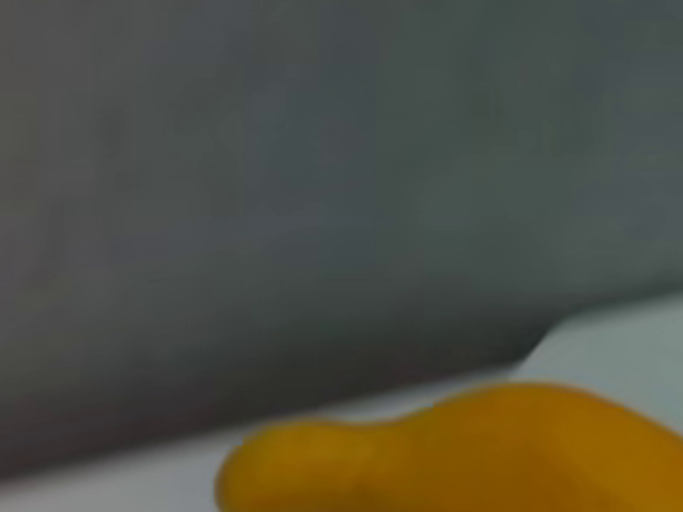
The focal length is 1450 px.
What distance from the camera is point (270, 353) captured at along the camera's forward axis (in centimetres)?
60.7

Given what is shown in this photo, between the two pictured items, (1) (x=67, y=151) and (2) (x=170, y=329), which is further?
(2) (x=170, y=329)

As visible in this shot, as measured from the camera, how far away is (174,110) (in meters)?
0.53

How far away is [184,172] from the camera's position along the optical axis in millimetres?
541

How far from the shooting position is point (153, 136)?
52.8 cm

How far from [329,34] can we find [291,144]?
0.151 ft

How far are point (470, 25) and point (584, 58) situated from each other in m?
0.07

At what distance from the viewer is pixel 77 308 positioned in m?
0.55

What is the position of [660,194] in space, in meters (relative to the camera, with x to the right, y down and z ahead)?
(0.149, -0.029, 0.670)

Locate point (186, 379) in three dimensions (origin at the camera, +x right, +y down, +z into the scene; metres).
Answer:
(-0.062, 0.050, 0.594)

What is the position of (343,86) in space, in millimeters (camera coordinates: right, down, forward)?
(1, -65, 554)

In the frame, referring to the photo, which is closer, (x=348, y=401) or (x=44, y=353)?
(x=44, y=353)

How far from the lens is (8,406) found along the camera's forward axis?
56.1 centimetres

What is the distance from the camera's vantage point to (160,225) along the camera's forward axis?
1.800 ft

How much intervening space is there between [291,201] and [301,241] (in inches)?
0.81

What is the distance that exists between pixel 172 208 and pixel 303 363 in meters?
0.11

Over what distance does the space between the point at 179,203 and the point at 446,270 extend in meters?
0.14

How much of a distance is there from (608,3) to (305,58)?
0.14 meters

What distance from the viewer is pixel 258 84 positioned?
536 mm

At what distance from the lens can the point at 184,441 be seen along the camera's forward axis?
60.9 cm
